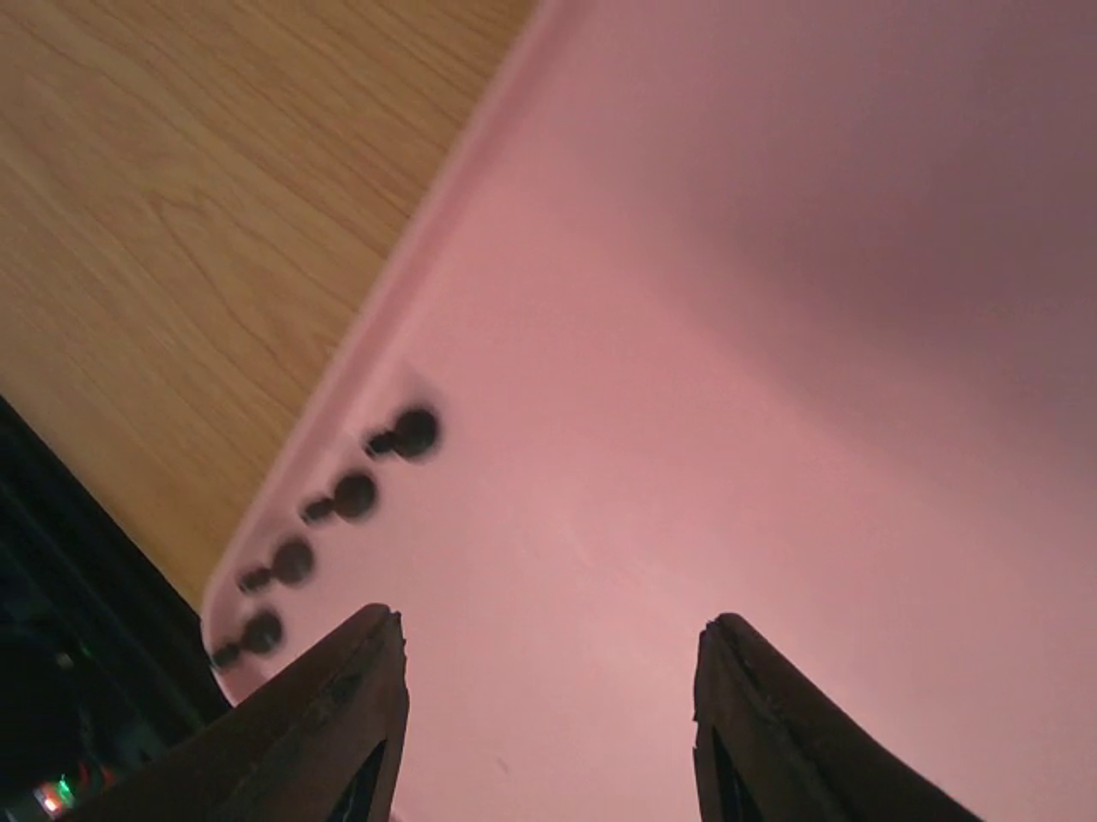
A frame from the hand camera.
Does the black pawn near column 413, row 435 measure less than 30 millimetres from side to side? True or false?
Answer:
true
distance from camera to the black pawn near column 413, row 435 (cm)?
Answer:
approximately 19.2 centimetres
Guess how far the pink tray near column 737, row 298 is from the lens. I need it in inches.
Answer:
approximately 6.3 inches
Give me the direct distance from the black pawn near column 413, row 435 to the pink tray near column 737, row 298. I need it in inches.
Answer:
approximately 3.8 inches
